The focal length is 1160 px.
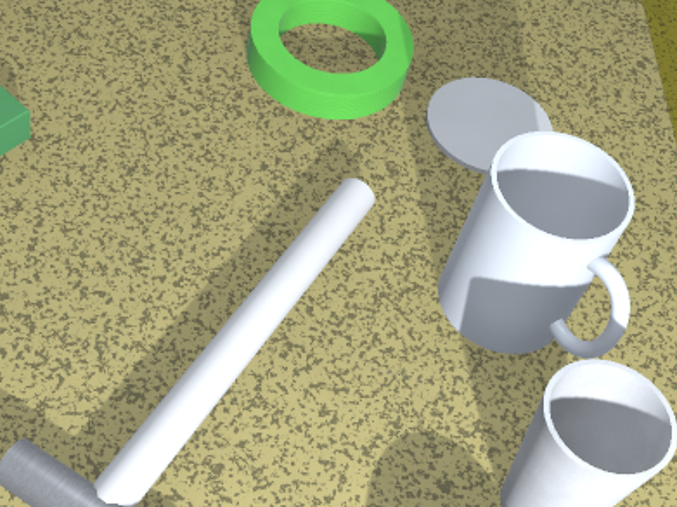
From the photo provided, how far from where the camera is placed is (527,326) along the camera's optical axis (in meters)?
0.69

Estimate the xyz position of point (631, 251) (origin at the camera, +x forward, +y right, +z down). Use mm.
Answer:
(778, 189, -1)

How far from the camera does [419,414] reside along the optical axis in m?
0.67

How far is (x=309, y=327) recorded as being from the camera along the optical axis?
69.2cm

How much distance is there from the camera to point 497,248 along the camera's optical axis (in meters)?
0.65

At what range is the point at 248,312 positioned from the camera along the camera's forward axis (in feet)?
2.16

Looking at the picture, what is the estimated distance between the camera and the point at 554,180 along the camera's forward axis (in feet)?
2.29

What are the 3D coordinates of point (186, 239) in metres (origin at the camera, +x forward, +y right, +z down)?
(0.714, -0.094, -0.009)

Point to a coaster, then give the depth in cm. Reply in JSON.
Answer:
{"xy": [480, 120], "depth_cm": 82.0}

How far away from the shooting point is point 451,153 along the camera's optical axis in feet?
2.61

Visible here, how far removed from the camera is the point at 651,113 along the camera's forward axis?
0.86 metres
